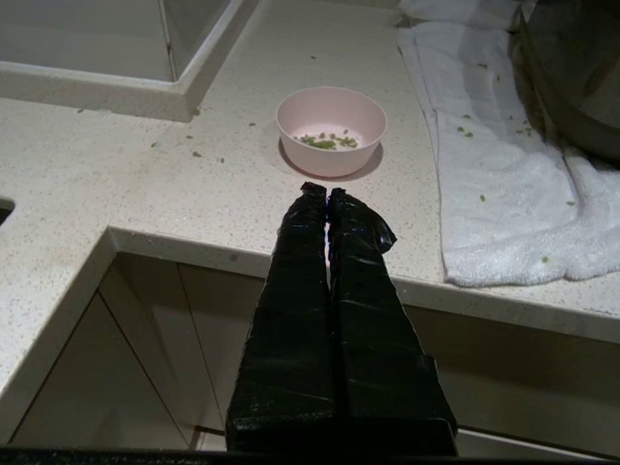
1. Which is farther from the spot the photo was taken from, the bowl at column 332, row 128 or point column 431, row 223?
the bowl at column 332, row 128
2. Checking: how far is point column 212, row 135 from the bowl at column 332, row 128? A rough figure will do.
14 centimetres
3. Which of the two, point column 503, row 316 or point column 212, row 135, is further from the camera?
point column 212, row 135
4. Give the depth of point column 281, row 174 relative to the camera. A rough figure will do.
46 centimetres
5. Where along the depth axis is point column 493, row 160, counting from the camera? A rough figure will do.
49 centimetres
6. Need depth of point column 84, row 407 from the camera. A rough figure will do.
43 centimetres
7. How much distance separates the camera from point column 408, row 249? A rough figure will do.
40 centimetres
